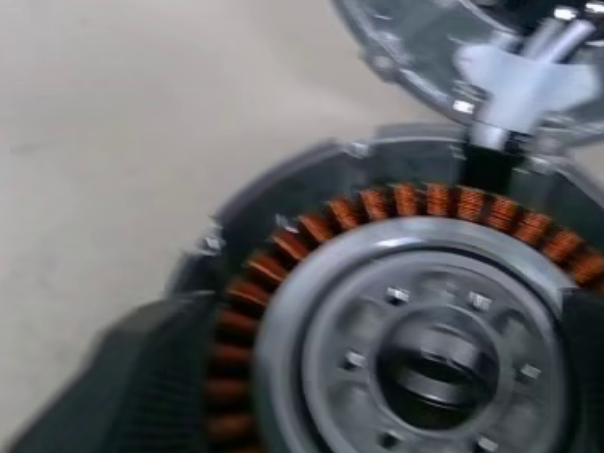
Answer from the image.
What is the depth value of the motor housing at [421, 383], in m?
0.099 metres
depth of the spot at pixel [89, 405]
Measure in m.
0.064 metres
Depth reading at the spot at pixel [241, 431], in m?
0.097 metres
Does the spot at pixel [582, 367] sit beyond the 0.06 metres mark from the camera? (yes/no)
Yes
From this vantage point, how far off is the spot at pixel [527, 336], in m?
0.102 metres
